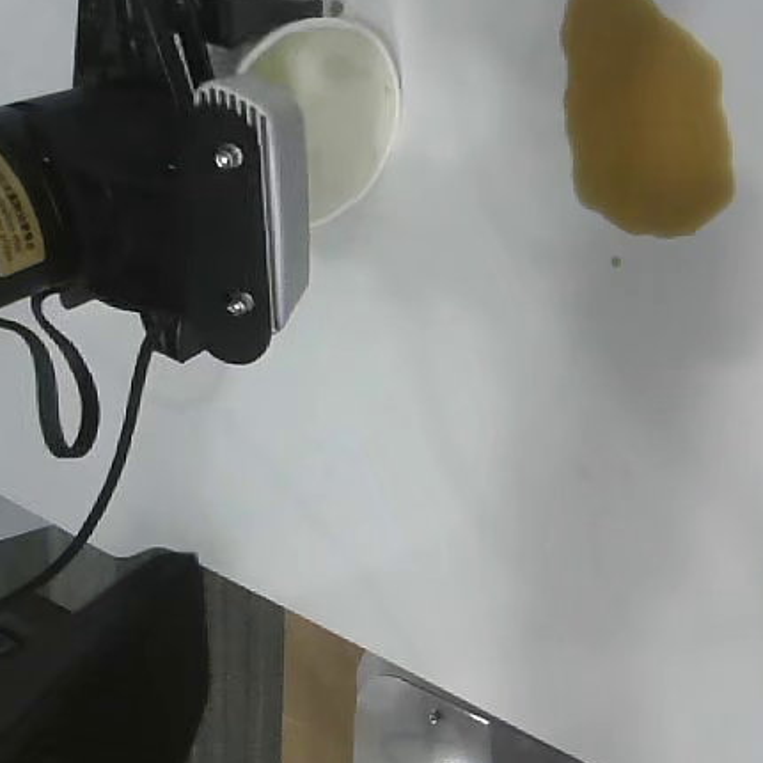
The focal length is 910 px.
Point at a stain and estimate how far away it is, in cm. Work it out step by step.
Position in the image: (648, 125)
Edge pixels: (567, 111), (721, 97)
Size in pixels = sqrt((721 - 567)^2 + (111 - 97)^2) = 155 px
True size ≈ 5.8 cm
Distance = focal length * true size / size in pixels = 910 * 5.8 / 155 = 34.1 cm
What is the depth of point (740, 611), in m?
0.331
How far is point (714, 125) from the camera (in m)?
0.316
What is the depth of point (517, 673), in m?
0.386
